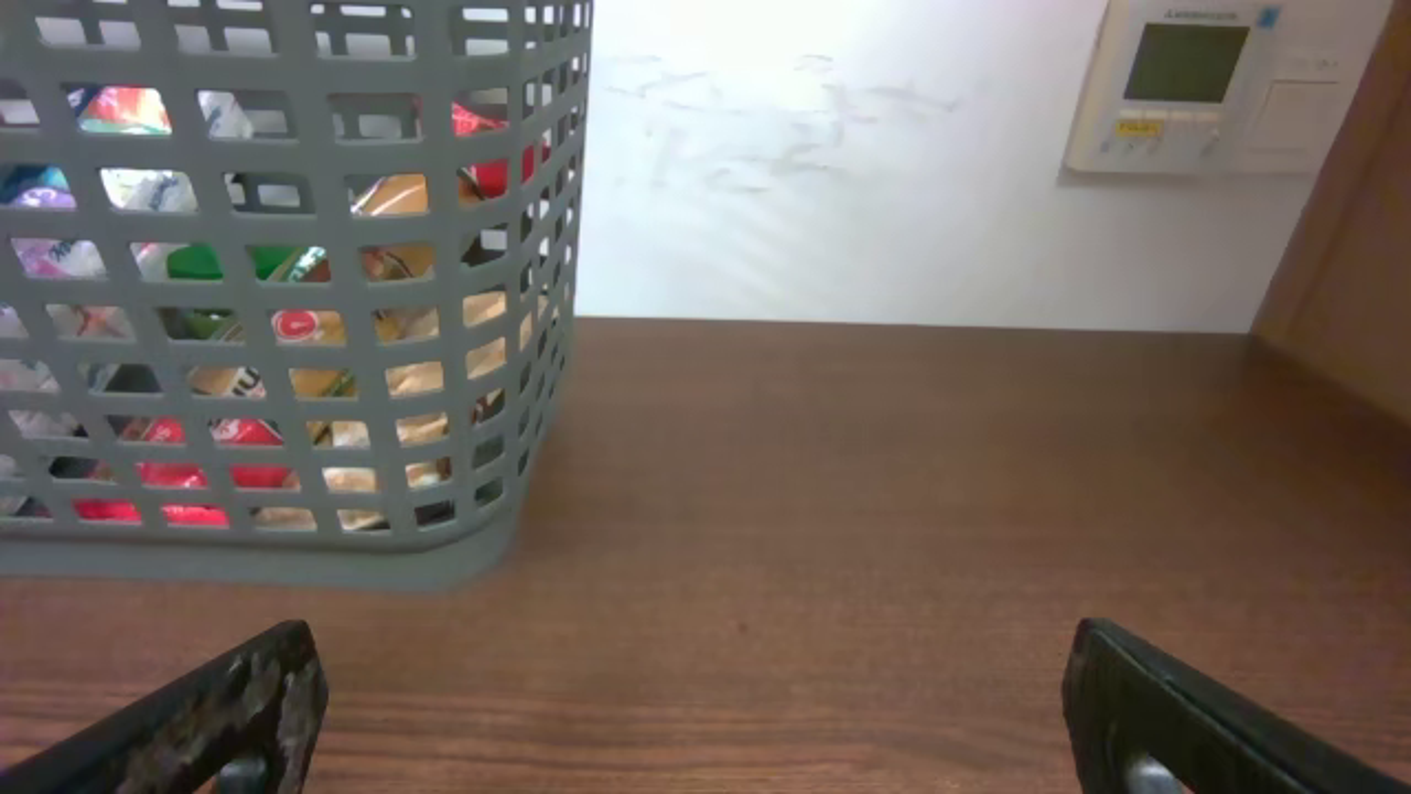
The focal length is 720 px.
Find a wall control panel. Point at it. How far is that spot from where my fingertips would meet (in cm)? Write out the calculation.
Where the fingertips would meet: pixel (697, 658), depth ≈ 9.5 cm
Wall control panel: pixel (1202, 87), depth ≈ 54.0 cm
Ahead = object depth − fingertip depth = 54.0 − 9.5 = 44.5 cm
Right of the fingertips ≈ 38.5 cm
Down from the fingertips ≈ -27.0 cm
Total distance = √(ahead² + right² + down²) = √(44.5² + 38.5² + (-27.0)²) = 64.7 cm
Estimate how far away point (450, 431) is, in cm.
28.3
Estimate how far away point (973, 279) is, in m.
0.618
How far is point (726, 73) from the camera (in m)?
0.533
